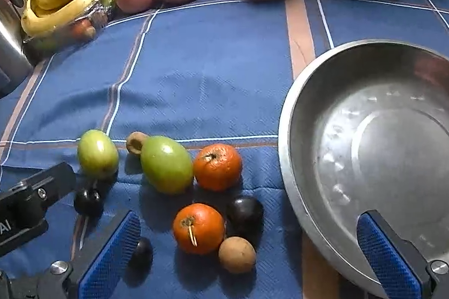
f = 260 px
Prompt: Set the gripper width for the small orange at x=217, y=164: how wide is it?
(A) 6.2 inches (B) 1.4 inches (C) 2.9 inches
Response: (B) 1.4 inches

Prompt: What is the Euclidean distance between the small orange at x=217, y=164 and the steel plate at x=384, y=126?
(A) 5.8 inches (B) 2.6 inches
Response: (A) 5.8 inches

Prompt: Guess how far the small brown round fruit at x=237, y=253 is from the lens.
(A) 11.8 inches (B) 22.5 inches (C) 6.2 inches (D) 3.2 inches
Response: (C) 6.2 inches

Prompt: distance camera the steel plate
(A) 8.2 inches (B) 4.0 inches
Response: (A) 8.2 inches

